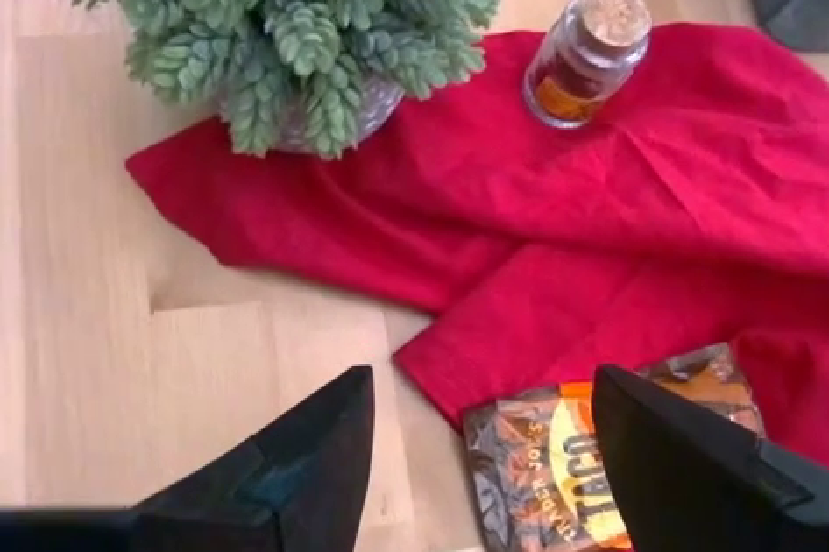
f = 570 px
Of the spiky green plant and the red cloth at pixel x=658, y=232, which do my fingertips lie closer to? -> The spiky green plant
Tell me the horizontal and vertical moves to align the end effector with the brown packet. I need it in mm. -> 38 mm right, 114 mm down
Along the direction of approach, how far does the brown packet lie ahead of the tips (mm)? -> 86 mm
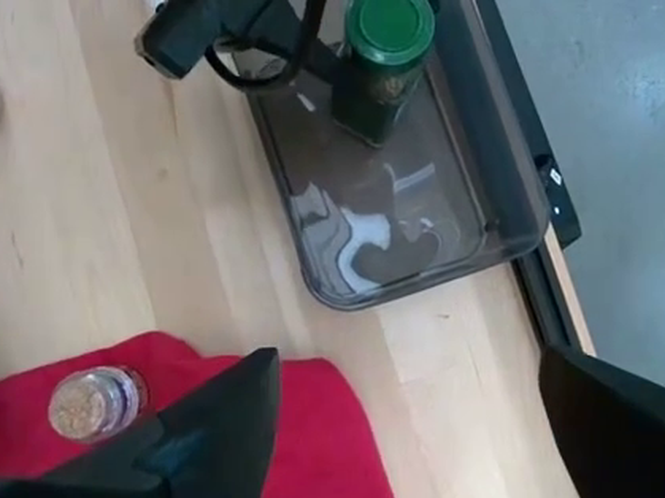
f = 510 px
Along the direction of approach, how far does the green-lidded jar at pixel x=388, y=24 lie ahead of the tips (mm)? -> 188 mm
